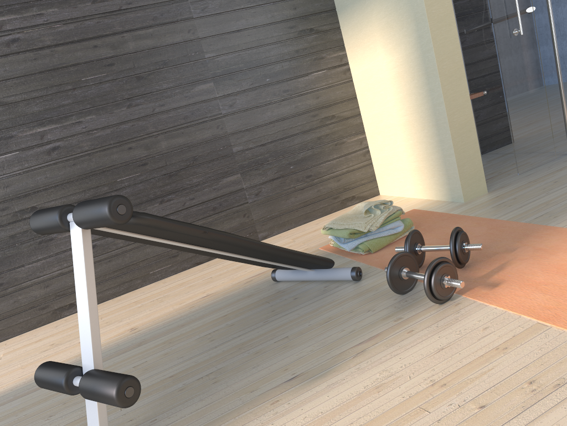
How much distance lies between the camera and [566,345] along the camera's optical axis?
139 centimetres

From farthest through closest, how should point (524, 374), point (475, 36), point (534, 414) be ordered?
point (475, 36) → point (524, 374) → point (534, 414)

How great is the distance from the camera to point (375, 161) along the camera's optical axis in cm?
369

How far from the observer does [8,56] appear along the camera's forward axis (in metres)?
2.73

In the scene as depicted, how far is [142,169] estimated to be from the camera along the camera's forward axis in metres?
3.06

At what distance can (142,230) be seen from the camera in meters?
1.51

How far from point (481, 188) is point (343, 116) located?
3.66 ft

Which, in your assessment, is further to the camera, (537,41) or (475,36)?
(475,36)

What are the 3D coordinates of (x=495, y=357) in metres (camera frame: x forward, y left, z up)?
(1.43, -0.62, -0.42)

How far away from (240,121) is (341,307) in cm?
169

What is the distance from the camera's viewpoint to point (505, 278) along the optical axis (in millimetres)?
1886

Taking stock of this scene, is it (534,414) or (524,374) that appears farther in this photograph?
(524,374)

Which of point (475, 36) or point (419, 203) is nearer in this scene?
point (419, 203)

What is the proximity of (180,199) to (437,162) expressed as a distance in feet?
5.42

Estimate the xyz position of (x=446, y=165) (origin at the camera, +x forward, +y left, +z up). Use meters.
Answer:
(3.02, -1.00, 0.29)

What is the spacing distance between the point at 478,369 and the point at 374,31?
2.44 m

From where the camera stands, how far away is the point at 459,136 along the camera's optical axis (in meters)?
2.93

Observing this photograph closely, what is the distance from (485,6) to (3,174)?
3.44 m

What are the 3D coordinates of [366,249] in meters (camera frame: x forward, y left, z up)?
(2.54, -0.43, -0.19)

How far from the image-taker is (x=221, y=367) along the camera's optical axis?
5.98 ft

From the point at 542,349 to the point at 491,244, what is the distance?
2.92ft

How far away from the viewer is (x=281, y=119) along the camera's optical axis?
3.41 m

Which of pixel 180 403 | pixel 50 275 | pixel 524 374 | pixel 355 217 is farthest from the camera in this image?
pixel 50 275
